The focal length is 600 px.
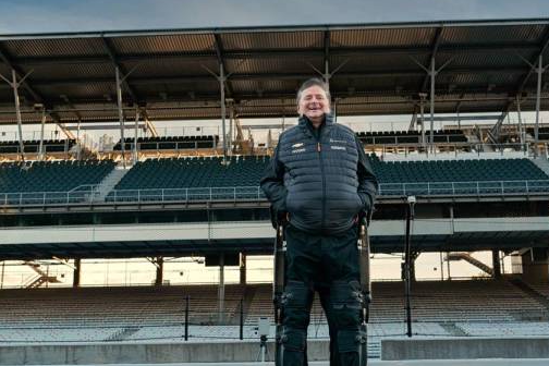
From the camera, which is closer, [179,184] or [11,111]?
[179,184]

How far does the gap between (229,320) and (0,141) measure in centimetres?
1828

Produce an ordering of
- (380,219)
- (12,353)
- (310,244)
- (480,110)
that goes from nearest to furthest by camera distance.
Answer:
(310,244)
(12,353)
(380,219)
(480,110)

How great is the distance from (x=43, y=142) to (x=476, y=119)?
78.0 feet

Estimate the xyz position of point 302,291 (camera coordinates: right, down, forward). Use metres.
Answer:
(0.17, 0.66, 3.61)

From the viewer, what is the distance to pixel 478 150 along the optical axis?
29.5 meters

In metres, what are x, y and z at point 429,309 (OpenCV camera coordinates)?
(6.08, 4.97, 23.24)

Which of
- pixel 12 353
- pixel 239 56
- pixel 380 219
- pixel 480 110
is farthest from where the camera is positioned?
pixel 480 110

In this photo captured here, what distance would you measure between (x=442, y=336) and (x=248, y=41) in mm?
15433

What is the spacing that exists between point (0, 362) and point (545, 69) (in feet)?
82.9

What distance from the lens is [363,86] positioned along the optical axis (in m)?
31.1

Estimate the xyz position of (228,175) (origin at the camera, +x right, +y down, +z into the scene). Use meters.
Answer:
(-2.07, -0.31, 26.90)

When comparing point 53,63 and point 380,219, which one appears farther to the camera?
point 53,63

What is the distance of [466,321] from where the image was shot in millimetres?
21377

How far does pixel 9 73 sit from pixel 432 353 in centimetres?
2451

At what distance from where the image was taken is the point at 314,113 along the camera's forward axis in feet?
12.9

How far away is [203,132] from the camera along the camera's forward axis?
32.4 meters

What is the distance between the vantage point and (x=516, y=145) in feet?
97.6

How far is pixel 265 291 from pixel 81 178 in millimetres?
9957

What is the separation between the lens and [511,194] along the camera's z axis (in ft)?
76.5

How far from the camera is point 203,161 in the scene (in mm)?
29510

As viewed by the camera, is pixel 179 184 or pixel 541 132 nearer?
pixel 179 184

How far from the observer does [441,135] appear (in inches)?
1212
